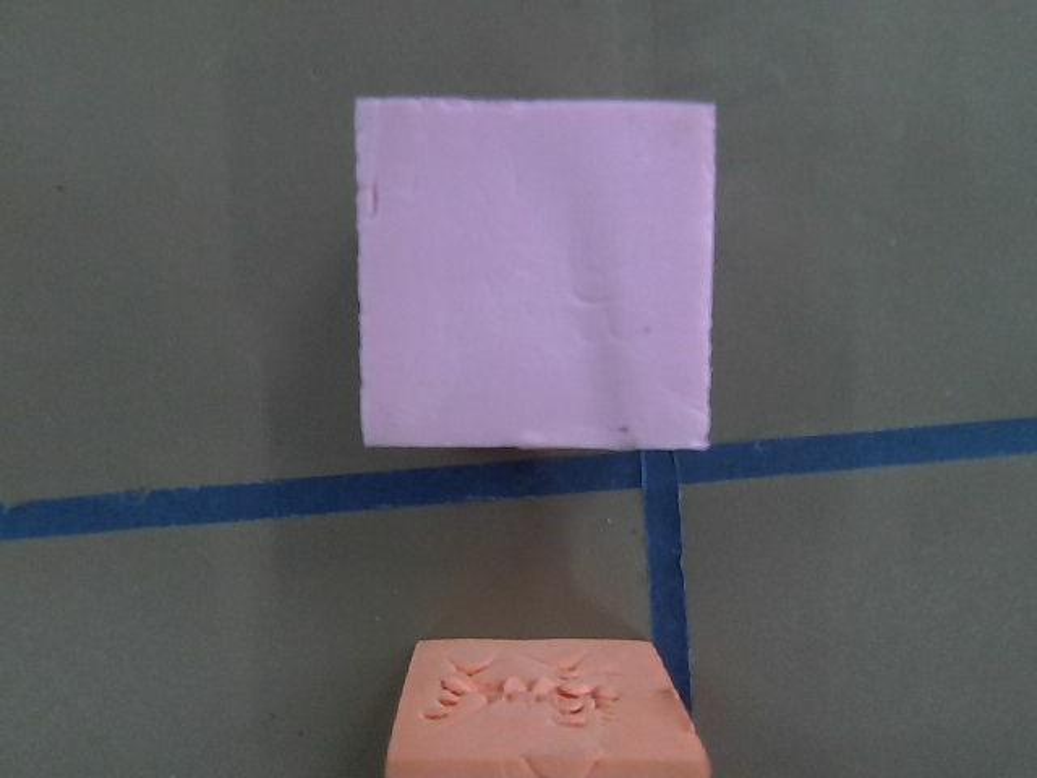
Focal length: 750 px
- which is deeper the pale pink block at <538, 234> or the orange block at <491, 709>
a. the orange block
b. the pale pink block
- a. the orange block
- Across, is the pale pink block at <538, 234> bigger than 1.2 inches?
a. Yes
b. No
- a. Yes
